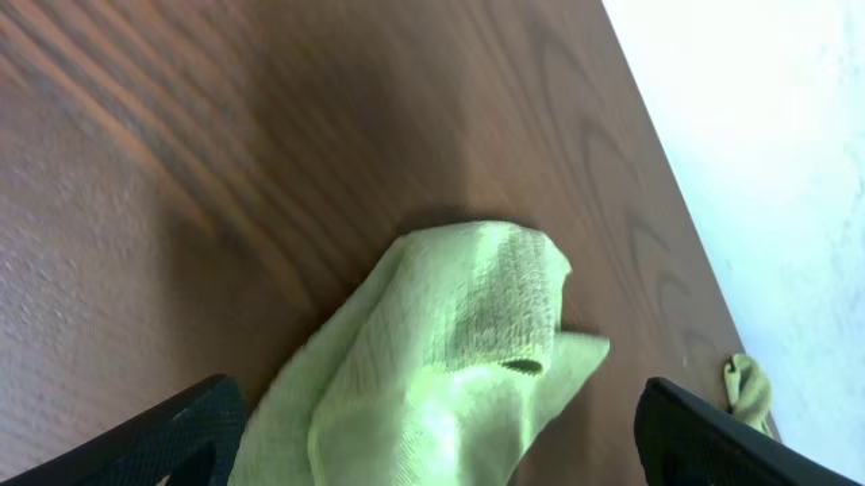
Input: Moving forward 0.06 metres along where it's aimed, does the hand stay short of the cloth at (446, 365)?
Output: yep
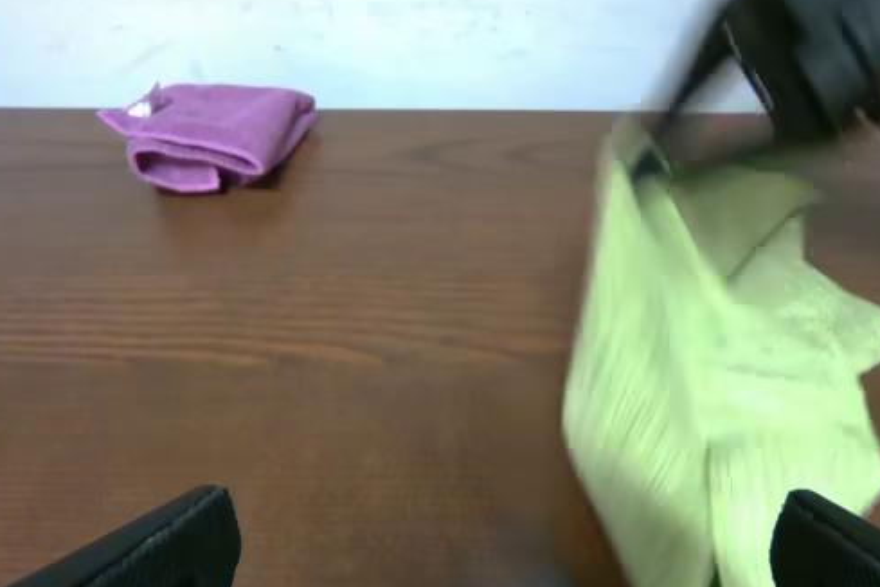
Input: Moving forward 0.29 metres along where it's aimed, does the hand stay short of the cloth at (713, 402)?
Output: nope
